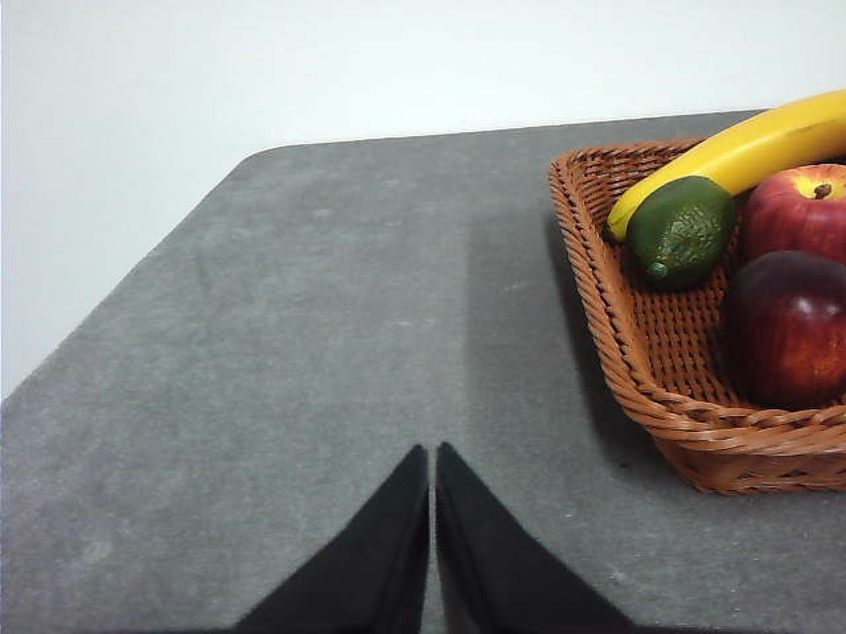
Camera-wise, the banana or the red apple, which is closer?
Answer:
Going with the red apple.
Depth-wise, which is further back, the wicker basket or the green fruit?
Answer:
the green fruit
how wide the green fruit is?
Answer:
About 2.1 inches across.
